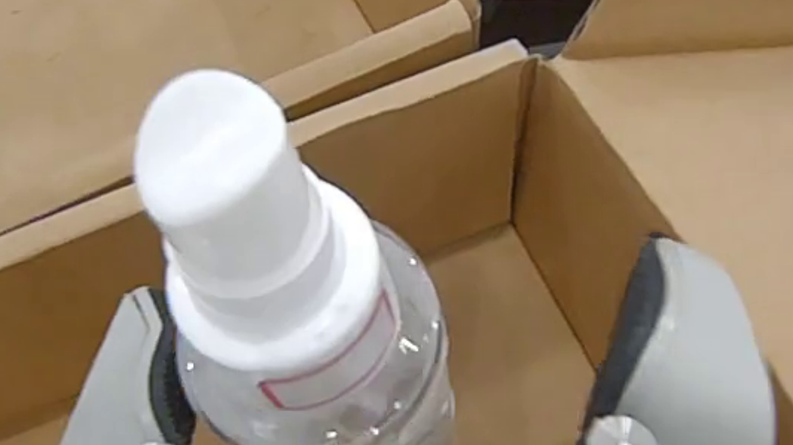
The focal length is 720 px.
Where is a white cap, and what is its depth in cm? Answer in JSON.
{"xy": [273, 264], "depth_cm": 6.9}
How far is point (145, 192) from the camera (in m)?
0.062
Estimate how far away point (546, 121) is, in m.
0.166
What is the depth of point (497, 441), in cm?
18.8
